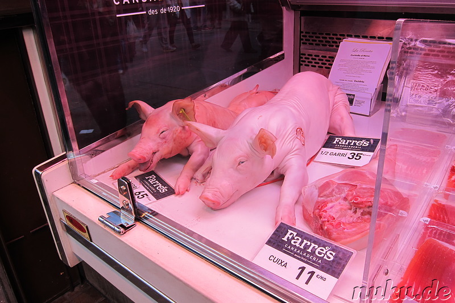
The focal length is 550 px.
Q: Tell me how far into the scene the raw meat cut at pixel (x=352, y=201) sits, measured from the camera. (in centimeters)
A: 109.2cm
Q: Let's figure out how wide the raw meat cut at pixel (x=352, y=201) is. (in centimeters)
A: 18.6cm
